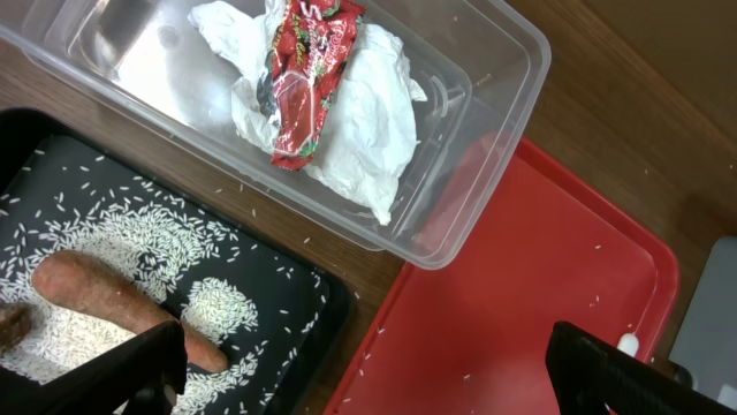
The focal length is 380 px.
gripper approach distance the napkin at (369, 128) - 22.9 centimetres
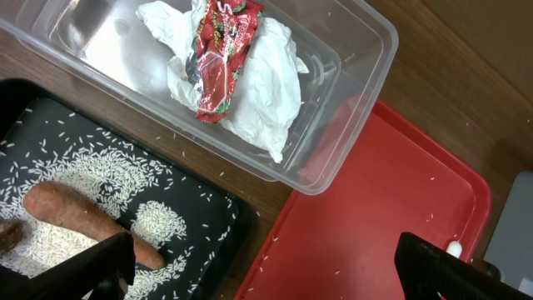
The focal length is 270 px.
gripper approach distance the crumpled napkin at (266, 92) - 22.9 centimetres
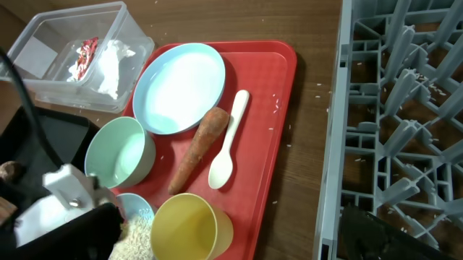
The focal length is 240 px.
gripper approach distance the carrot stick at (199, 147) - 22.2 centimetres
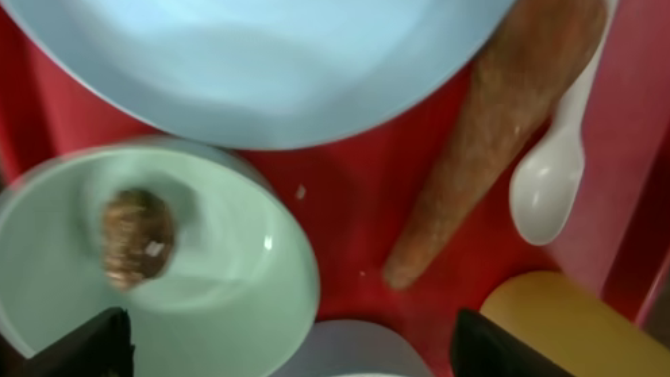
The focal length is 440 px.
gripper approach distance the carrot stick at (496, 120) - 7.8 centimetres
